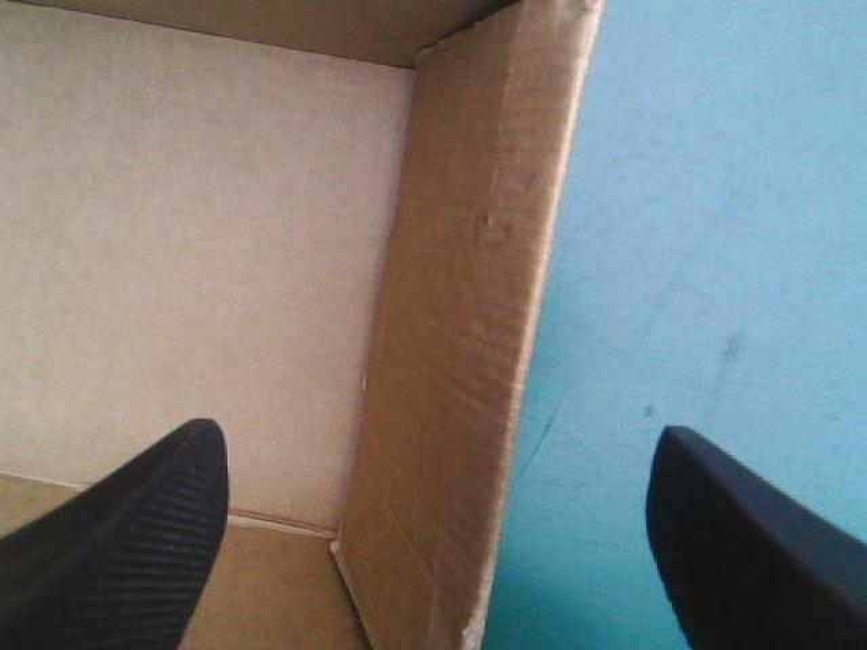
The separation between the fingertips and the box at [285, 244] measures 140 mm.
